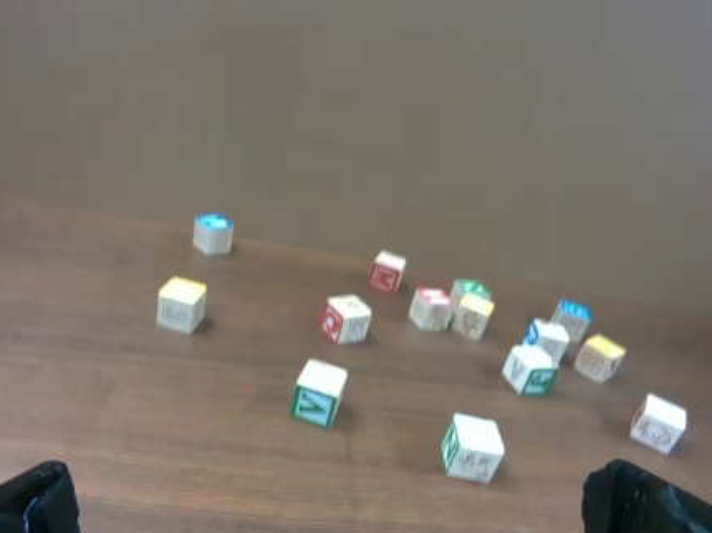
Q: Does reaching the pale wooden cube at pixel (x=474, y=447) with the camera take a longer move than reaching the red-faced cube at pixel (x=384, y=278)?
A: No
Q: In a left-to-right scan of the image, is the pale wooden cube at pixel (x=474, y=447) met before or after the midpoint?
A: After
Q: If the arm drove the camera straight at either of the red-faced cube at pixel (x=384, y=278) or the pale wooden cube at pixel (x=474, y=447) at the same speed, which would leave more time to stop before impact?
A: The red-faced cube
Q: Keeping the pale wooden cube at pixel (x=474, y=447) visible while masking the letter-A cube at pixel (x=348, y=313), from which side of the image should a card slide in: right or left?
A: Left
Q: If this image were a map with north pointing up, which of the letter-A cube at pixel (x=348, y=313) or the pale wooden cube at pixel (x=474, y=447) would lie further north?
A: The letter-A cube
